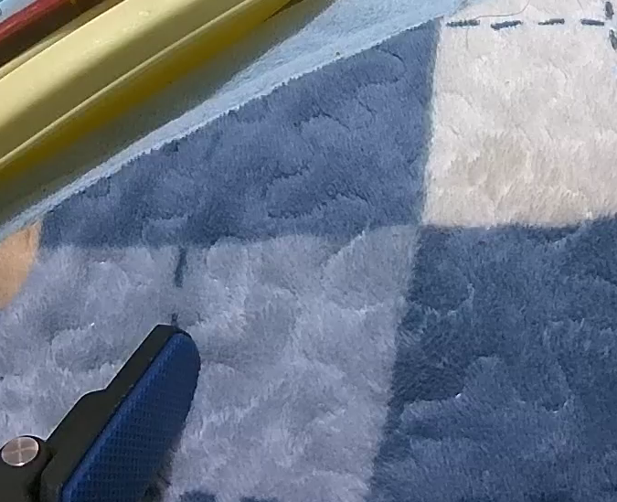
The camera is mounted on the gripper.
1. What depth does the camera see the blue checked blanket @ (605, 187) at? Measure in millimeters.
131
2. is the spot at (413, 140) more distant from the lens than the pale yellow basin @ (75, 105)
no
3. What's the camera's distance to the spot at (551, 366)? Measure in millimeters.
110
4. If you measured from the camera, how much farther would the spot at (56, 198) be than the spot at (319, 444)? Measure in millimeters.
50
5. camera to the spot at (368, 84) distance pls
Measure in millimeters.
160
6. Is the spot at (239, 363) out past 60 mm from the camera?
yes
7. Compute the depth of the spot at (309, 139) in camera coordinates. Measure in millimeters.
155
